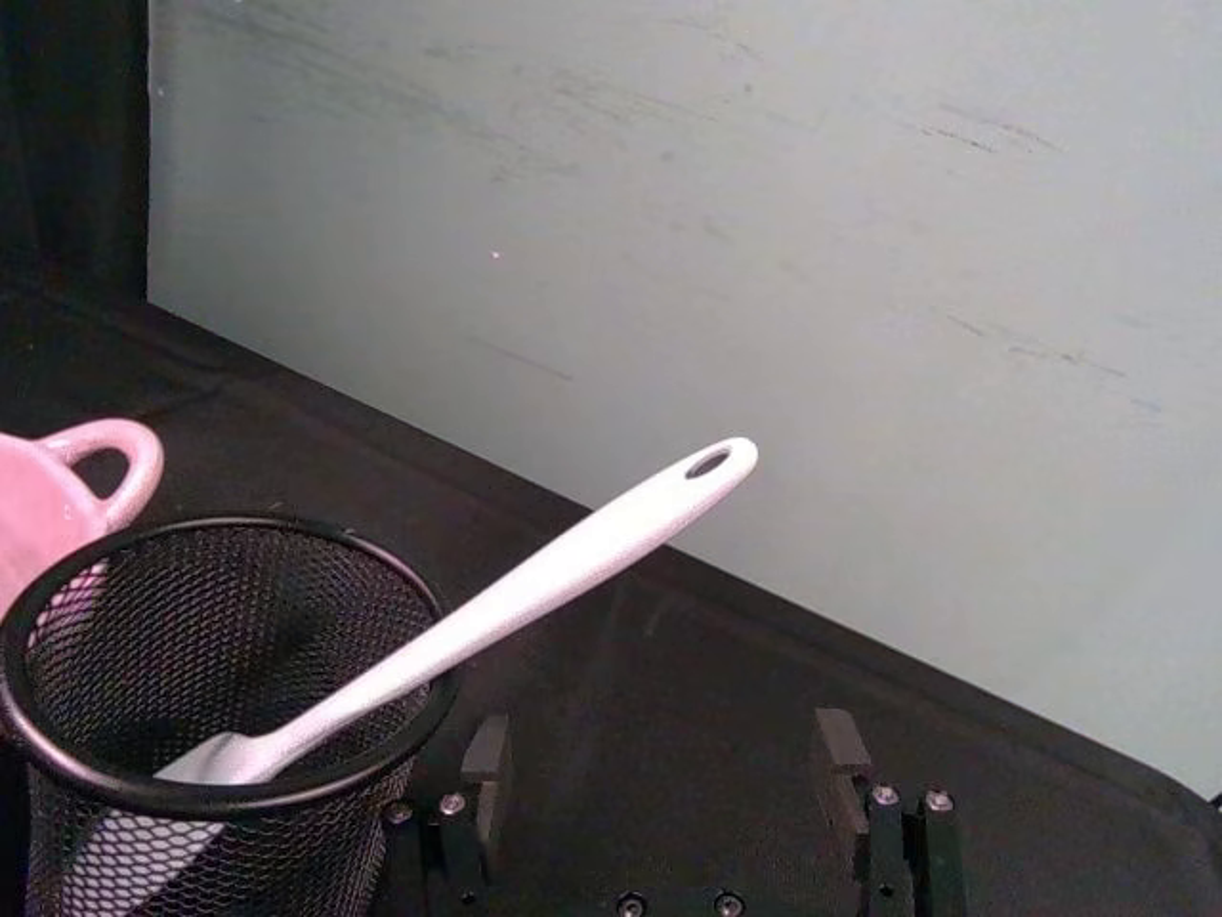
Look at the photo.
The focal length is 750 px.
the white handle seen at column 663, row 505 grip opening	1 cm
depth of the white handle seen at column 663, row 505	15 cm
